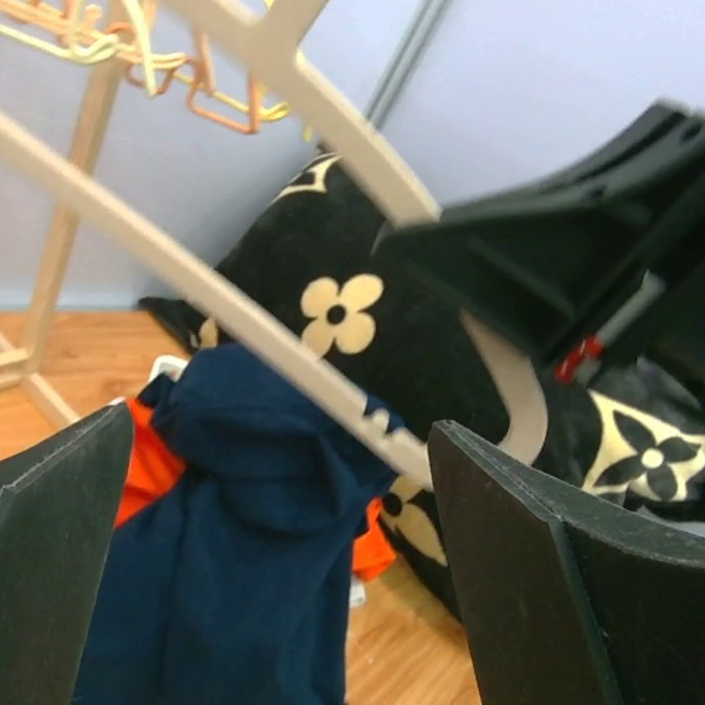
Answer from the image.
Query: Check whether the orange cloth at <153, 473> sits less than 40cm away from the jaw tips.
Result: Yes.
